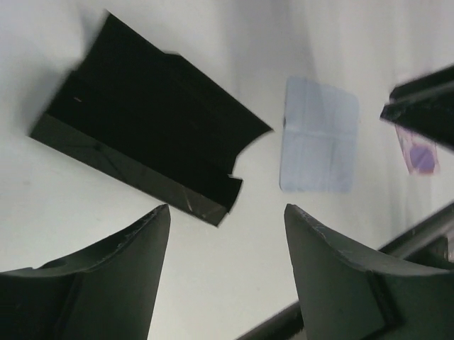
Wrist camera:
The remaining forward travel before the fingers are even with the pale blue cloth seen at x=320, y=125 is 18.6 centimeters.
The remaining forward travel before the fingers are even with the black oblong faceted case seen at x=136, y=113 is 9.7 centimeters.
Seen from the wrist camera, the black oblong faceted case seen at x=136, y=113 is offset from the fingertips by 7.3 centimeters to the left.
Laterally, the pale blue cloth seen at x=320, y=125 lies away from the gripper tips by 11.9 centimeters to the right.
